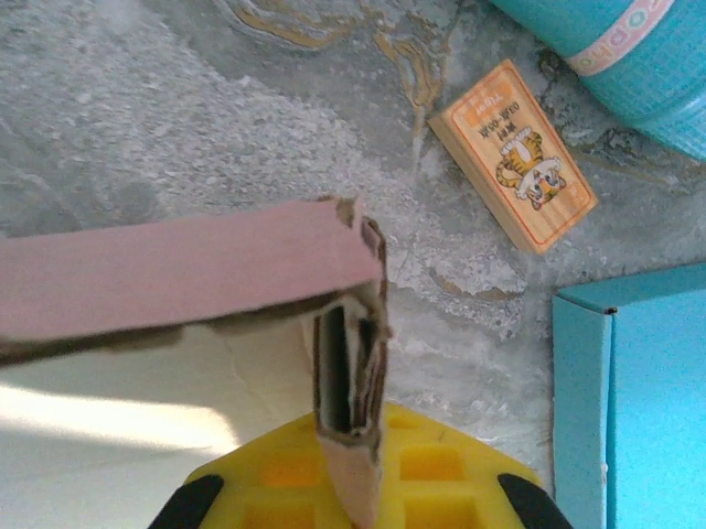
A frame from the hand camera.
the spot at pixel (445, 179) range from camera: 6.0 inches
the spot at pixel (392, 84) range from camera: 5.7 inches
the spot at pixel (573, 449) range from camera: 6.5 inches
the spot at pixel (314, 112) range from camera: 5.5 inches
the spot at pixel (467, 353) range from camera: 6.5 inches
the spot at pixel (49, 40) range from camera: 4.8 inches
